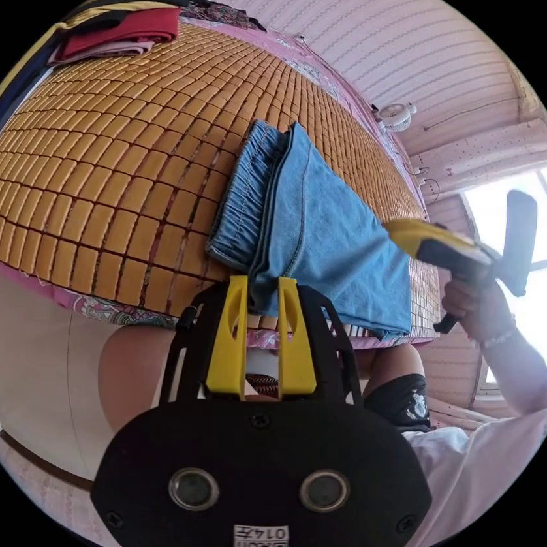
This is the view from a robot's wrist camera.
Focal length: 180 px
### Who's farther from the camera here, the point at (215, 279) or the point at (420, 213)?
The point at (420, 213)

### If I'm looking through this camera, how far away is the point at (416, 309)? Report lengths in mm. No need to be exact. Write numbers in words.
Six hundred thirty-one millimetres

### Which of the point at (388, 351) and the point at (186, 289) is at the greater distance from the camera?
The point at (388, 351)

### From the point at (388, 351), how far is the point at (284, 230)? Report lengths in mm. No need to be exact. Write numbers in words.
Six hundred sixty-one millimetres

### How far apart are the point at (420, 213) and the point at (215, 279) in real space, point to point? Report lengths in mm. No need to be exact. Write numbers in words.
One thousand five hundred thirty millimetres

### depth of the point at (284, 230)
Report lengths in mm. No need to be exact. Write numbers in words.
Two hundred twelve millimetres

